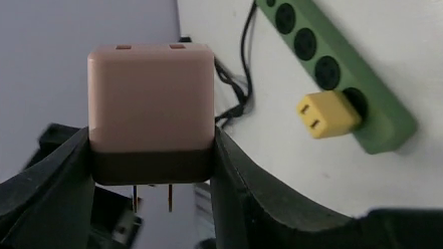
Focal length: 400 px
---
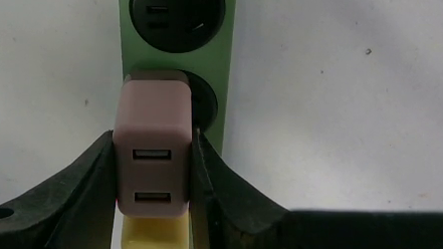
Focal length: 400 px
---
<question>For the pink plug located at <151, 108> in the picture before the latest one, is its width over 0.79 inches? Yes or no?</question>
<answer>Yes</answer>
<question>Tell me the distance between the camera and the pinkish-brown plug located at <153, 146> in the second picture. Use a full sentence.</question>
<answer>The pinkish-brown plug located at <153, 146> in the second picture appears at a camera distance of 5.0 inches.</answer>
